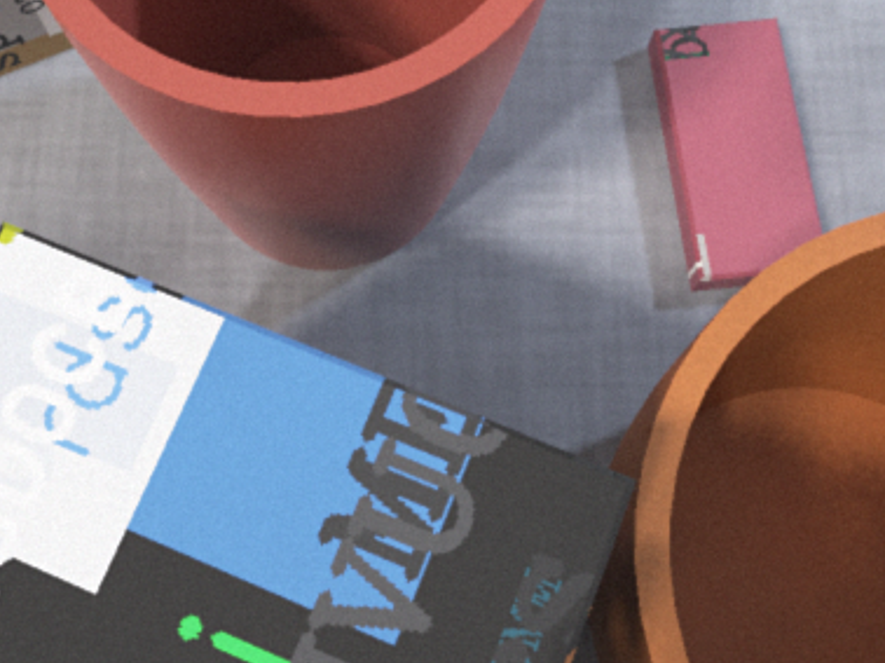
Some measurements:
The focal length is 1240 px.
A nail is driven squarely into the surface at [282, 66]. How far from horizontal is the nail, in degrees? 90 deg
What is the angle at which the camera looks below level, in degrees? 76 deg
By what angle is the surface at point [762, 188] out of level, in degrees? 0 deg
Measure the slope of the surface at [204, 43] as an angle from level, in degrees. 82 deg
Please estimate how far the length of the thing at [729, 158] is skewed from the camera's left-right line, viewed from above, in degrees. 83 deg
